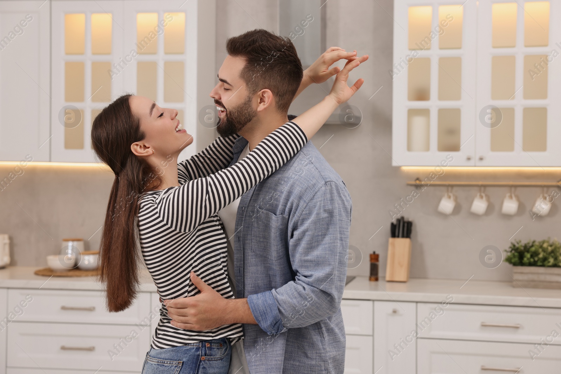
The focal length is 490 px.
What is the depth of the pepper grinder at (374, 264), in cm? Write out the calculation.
Edges: (374, 251), (373, 280)
True span ~ 16.4 cm
Span in the image = sqrt((374 - 373)**2 + (280 - 251)**2) = 29 px
Distance from the camera = focal length * true span / span in the image = 490 * 16.4 / 29 = 277.1 cm
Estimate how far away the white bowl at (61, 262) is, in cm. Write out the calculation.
Edges: (47, 262), (75, 261)
True span ~ 16.1 cm
Span in the image = sqrt((75 - 47)**2 + (262 - 261)**2) = 28 px
Distance from the camera = focal length * true span / span in the image = 490 * 16.1 / 28 = 281.8 cm
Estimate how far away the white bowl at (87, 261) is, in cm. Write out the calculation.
Edges: (77, 264), (97, 264)
True span ~ 11.5 cm
Span in the image = 97 - 77 = 20 px
Distance from the camera = focal length * true span / span in the image = 490 * 11.5 / 20 = 281.8 cm
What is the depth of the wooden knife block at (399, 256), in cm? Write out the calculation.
Edges: (400, 237), (397, 281)
True span ~ 23.8 cm
Span in the image = sqrt((400 - 397)**2 + (281 - 237)**2) = 44 px
Distance from the camera = focal length * true span / span in the image = 490 * 23.8 / 44 = 265.0 cm
